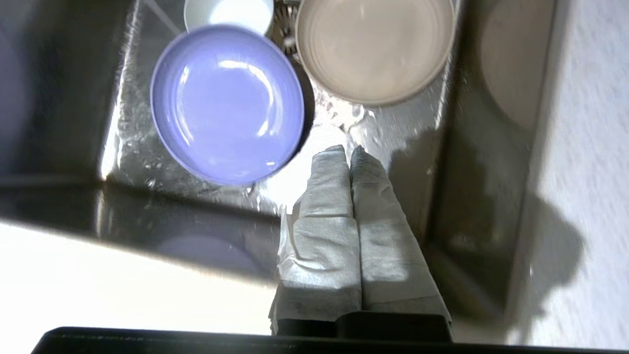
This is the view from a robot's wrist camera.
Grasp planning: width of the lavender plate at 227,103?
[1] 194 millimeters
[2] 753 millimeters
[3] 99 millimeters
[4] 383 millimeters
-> 1
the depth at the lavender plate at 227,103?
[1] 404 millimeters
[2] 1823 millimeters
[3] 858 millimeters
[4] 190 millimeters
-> 1
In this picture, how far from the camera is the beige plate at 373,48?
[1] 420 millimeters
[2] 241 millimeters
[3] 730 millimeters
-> 1
